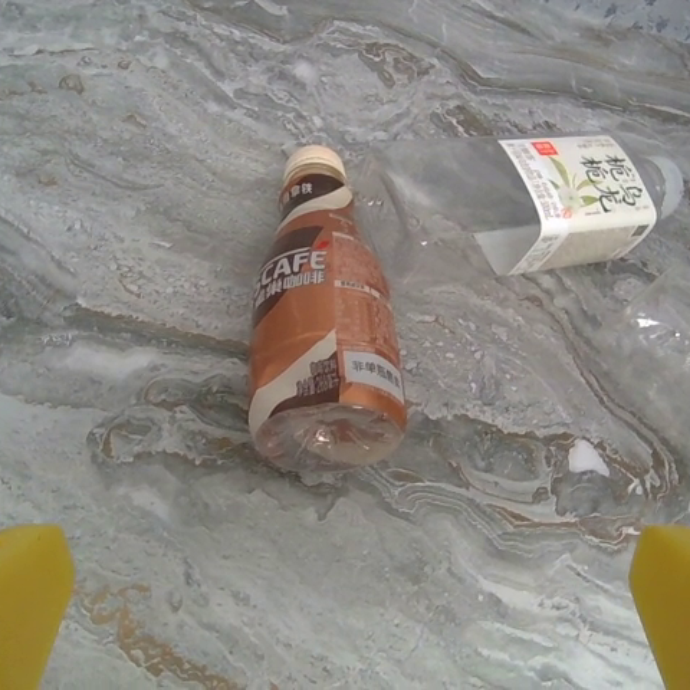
<question>If the white cap seen at (669, 168) were mistakenly moved to exactly where the brown bottle seen at (327, 410) is, would it shift to the left or right?</question>
<answer>left</answer>
<question>After mirroring the image left-to-right, which would appear higher, the white cap seen at (669, 168) or the brown bottle seen at (327, 410)?</question>
<answer>the white cap</answer>
<question>Viewing this photo on a small screen that starts at the top and scrolls down, which of the brown bottle seen at (327, 410) or the white cap seen at (669, 168) comes into view first?</question>
<answer>the white cap</answer>
<question>Asked which side of the brown bottle seen at (327, 410) the white cap seen at (669, 168) is on, which answer would be the truth, left or right?</question>
<answer>right</answer>
